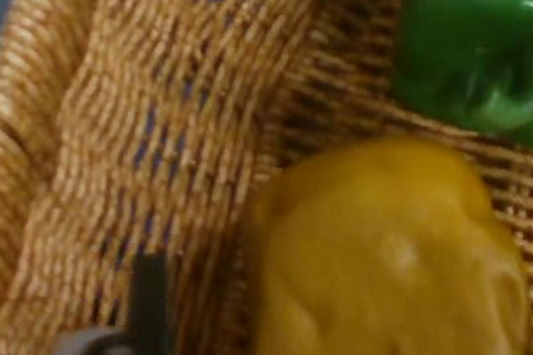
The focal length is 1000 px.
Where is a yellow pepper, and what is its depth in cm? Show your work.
Position in the image: (387, 289)
Edges: (251, 299), (527, 289)
Span in pixels = sqrt((527 - 251)^2 + (299 - 289)^2) = 276 px
Actual span ≈ 5.0 cm
Depth = focal length * actual span / span in pixels = 1000 * 5.0 / 276 = 18.1 cm
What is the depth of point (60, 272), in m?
0.207
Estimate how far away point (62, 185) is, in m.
0.205
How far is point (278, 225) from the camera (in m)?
0.195
